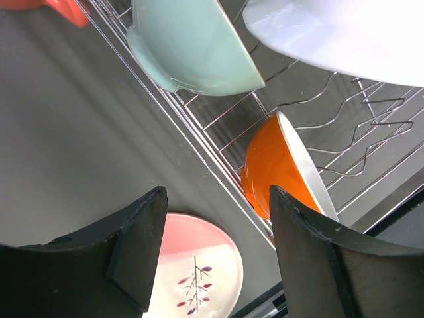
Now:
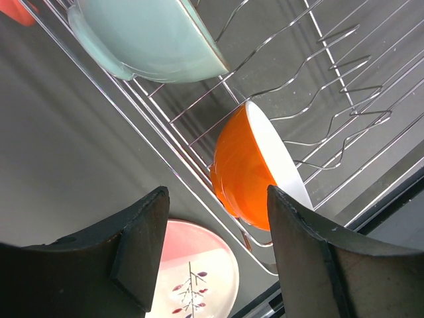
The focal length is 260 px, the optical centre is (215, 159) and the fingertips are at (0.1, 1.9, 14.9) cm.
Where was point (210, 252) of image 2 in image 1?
[215, 247]
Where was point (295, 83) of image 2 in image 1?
[321, 96]
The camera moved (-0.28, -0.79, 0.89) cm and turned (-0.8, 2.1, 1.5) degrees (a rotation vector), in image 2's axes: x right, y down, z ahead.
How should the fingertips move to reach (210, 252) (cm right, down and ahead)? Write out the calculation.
Match in image 1: (215, 247)
Lens distortion: small, but the parallax is too slight for a reliable depth
Estimated depth ≈ 31.1 cm
Right of the camera = (x - centre x) · depth / focal length = (210 - 215) · 31.1 / 260 = -0.6 cm
Down from the camera = (y - centre y) · depth / focal length = (252 - 159) · 31.1 / 260 = 11.1 cm
Offset = (right, down, depth) - fingertips = (-0.6, 11.1, 31.1) - (0.1, 1.9, 14.9) = (-0.7, 9.2, 16.2) cm
Would the fingertips close on that exact spot? no
